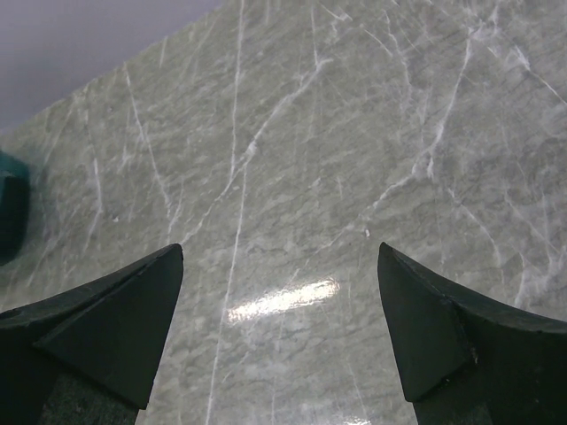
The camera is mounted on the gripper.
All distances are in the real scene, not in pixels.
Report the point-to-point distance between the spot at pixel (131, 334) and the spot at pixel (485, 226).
The estimated distance from the spot at pixel (485, 226) to the spot at pixel (131, 334) is 31.7 centimetres.
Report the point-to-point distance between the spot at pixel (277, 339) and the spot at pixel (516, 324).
The estimated distance from the spot at pixel (516, 324) to the spot at pixel (277, 339) is 32.8 centimetres.
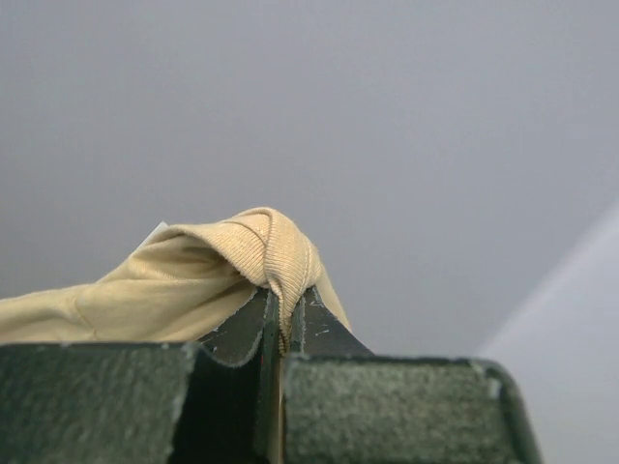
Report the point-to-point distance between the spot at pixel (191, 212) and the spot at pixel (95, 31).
The estimated distance from the spot at pixel (95, 31) to the spot at pixel (191, 212) is 19.6 centimetres.
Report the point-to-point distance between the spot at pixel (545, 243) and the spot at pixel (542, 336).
The estimated distance from the spot at pixel (542, 336) to the spot at pixel (545, 243) is 24.4 centimetres.
